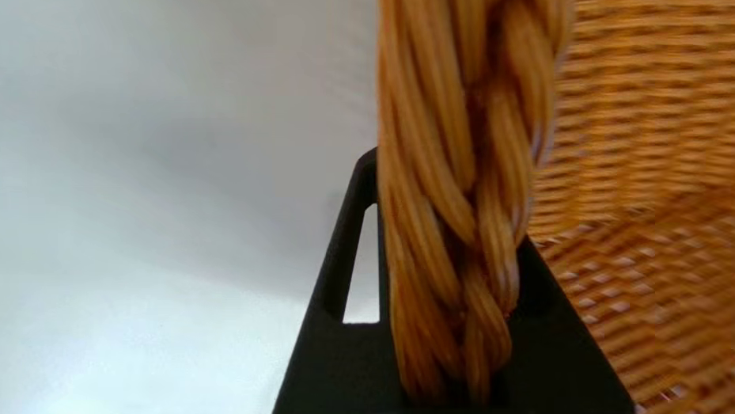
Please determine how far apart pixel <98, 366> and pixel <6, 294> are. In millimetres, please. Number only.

53

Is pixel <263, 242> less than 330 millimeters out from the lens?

Yes.

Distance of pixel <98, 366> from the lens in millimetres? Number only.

224

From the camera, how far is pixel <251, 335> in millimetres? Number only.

238

